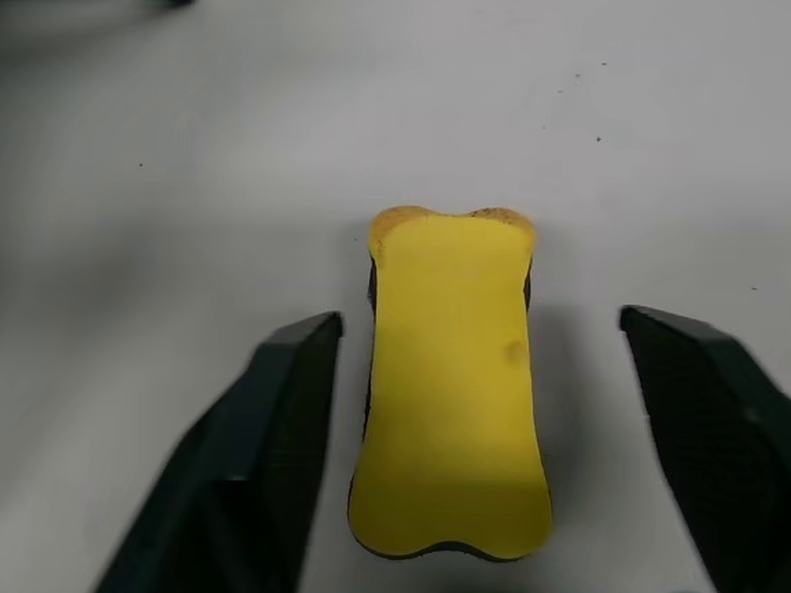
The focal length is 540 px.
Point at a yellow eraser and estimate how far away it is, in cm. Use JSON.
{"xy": [448, 474], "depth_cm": 9.1}
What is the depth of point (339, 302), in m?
0.12
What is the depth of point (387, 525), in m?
0.09
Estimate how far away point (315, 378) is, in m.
0.08
